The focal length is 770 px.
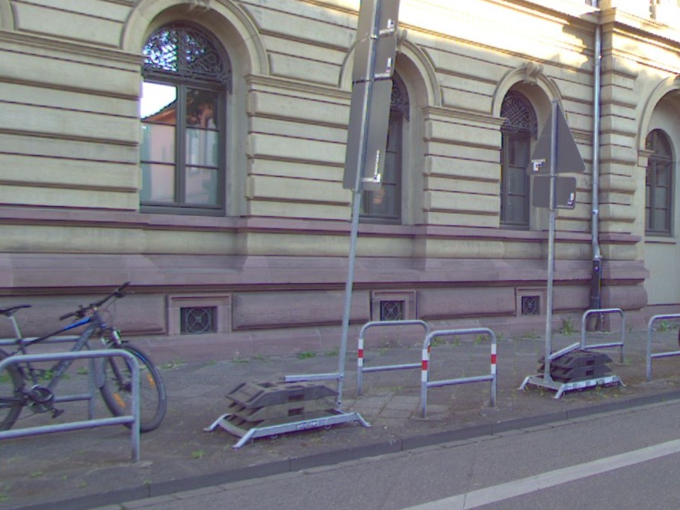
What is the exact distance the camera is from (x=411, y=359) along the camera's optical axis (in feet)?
32.0

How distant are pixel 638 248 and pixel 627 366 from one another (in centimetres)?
534

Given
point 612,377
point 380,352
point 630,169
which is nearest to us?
point 612,377

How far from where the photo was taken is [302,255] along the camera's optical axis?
1078 centimetres

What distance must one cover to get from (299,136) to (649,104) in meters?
7.65

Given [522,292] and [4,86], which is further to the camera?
[522,292]

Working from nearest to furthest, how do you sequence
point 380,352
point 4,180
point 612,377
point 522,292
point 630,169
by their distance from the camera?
point 612,377, point 4,180, point 380,352, point 522,292, point 630,169

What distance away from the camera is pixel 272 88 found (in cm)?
1056

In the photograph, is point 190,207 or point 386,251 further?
point 386,251

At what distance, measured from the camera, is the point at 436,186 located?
1208 cm

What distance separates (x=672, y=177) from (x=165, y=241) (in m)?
11.3

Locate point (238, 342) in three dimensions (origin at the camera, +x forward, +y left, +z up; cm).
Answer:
(1009, 127, -108)

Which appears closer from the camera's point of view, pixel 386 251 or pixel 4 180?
pixel 4 180

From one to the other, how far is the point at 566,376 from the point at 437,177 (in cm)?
480

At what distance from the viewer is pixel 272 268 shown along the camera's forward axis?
10.3 m

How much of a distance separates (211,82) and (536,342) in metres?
5.93

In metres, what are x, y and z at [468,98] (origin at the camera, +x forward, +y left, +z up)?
(12.34, -2.10, 2.46)

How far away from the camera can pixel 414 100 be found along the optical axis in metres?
12.2

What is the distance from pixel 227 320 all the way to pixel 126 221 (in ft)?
5.62

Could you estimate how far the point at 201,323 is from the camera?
10.2 meters

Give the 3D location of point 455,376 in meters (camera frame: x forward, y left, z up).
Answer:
(8.57, -1.31, -1.33)

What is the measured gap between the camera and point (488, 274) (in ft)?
40.6

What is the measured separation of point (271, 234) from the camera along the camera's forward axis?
414 inches
